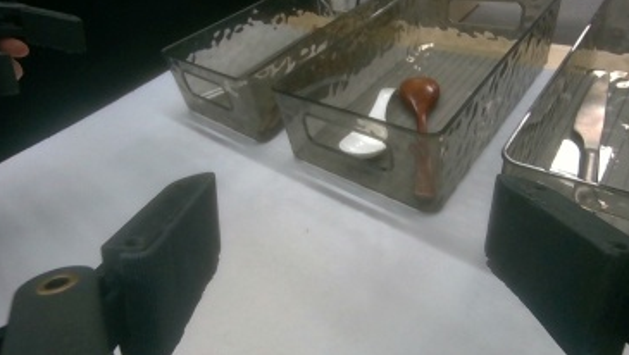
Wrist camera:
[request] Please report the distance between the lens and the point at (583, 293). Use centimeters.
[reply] Approximately 6.6 centimeters.
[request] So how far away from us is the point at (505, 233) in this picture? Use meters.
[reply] 0.086 meters, roughly.
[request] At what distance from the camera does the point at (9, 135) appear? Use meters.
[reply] Approximately 0.479 meters.
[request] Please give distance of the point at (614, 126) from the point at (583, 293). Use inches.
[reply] The distance is about 12.8 inches.
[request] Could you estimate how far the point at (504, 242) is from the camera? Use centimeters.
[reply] About 8.7 centimeters.
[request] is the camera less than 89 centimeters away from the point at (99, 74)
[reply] Yes.
